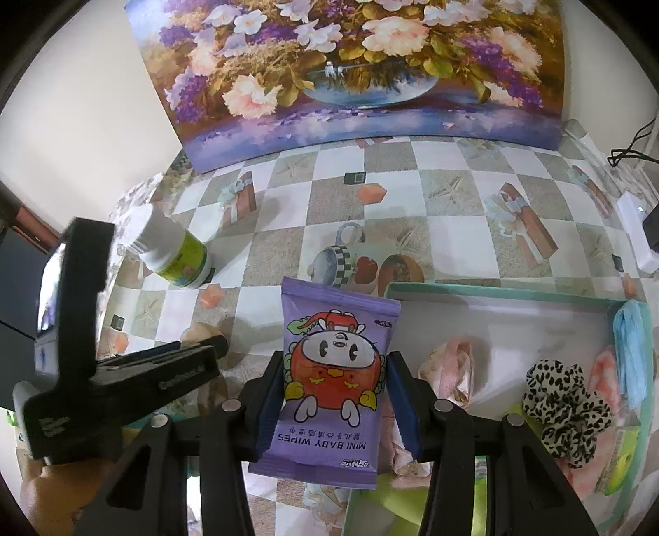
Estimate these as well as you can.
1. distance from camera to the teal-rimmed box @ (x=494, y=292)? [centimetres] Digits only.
16.3
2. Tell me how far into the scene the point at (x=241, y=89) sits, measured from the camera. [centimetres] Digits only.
24.7
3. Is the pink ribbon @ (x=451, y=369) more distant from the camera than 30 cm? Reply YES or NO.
NO
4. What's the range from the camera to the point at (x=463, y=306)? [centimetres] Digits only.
18.3
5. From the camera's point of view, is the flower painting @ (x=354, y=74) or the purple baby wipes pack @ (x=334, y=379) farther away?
flower painting
